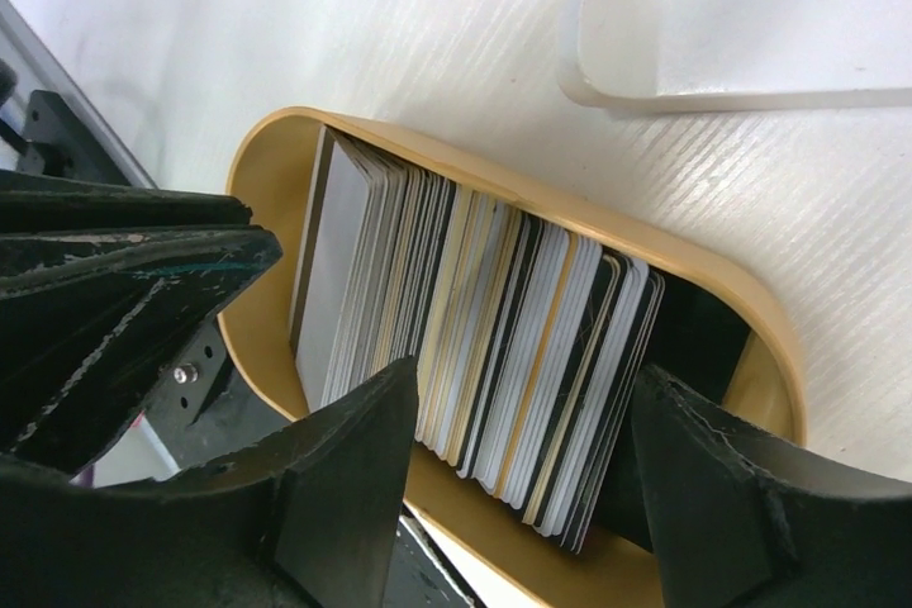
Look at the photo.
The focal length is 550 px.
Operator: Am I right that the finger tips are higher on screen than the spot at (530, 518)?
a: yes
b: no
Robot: a
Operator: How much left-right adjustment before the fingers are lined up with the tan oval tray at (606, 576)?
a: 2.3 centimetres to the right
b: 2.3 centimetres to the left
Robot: a
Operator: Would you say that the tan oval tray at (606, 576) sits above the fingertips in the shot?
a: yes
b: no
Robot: b
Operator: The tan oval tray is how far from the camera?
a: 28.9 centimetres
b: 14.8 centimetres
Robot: b
